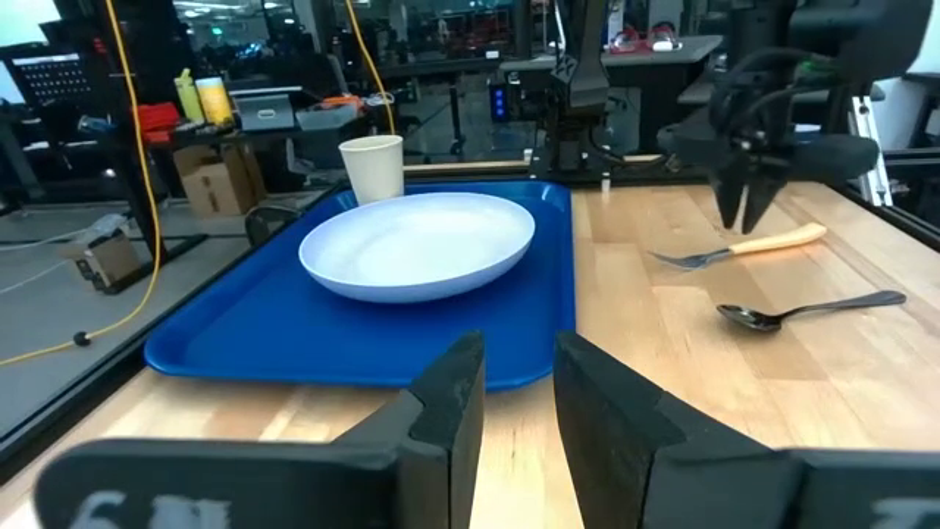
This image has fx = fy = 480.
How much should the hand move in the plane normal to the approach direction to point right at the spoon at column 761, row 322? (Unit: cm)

The gripper should go 21.2cm right and 10.9cm down.

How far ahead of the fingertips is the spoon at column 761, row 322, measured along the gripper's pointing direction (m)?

Around 0.235m forward.

